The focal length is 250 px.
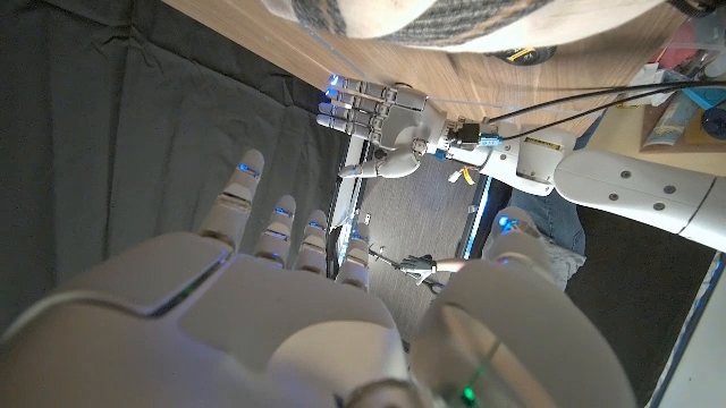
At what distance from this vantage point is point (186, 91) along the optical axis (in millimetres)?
626

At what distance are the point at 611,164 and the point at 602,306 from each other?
1.67 meters

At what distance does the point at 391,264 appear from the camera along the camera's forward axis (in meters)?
1.93

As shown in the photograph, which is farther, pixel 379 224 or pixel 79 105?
pixel 379 224

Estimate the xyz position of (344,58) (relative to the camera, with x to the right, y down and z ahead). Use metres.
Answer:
(-0.029, -0.293, 0.525)

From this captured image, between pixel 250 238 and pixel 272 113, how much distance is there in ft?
1.37

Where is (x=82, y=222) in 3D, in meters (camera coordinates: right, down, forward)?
(-0.618, 0.026, 0.564)

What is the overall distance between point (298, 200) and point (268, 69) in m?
0.45

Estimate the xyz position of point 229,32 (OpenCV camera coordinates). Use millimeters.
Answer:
(-273, -349, 535)

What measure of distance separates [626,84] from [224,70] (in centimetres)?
82.5

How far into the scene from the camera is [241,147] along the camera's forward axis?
782mm

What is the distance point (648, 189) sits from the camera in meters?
0.30

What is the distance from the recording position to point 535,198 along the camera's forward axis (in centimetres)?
105.2

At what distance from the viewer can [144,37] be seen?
0.53 meters

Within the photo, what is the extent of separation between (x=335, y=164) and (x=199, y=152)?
54.8cm

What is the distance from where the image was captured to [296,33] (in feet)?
1.54

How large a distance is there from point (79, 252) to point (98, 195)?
0.427 ft

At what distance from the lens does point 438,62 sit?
43.6 centimetres

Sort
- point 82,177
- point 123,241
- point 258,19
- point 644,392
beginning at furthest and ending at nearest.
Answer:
point 644,392
point 123,241
point 82,177
point 258,19

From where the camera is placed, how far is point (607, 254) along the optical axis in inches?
56.38

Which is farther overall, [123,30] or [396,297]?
[396,297]

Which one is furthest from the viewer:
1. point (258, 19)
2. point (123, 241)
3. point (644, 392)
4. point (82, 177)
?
point (644, 392)

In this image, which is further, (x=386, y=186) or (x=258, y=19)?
(x=386, y=186)
